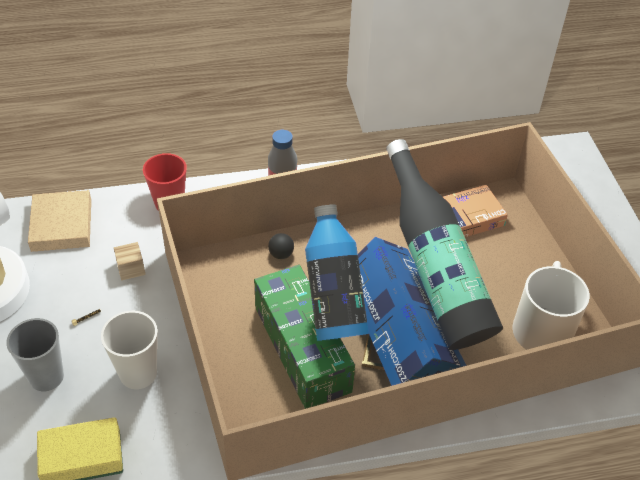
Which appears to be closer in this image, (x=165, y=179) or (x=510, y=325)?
(x=510, y=325)

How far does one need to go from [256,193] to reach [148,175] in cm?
19.0

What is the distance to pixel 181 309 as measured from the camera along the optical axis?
130.5 cm

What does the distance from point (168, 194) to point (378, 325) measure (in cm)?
40.5

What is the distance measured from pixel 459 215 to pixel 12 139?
6.315 feet

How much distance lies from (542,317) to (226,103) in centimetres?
199.7

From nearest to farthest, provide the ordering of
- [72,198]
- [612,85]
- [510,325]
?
[510,325] < [72,198] < [612,85]

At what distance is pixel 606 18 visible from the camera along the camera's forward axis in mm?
3420

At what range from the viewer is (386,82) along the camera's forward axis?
280.9cm

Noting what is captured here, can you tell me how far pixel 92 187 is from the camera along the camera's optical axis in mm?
2758

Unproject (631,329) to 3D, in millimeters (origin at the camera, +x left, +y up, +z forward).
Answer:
(-409, -117, 1180)

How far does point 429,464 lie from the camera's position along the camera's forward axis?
2.177 meters

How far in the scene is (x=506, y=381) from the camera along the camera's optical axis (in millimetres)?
1178

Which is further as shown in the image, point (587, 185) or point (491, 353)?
point (587, 185)

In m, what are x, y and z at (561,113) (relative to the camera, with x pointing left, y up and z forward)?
(-0.818, 0.429, 3.048)

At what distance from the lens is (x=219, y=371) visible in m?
1.247

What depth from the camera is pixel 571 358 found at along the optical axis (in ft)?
3.898
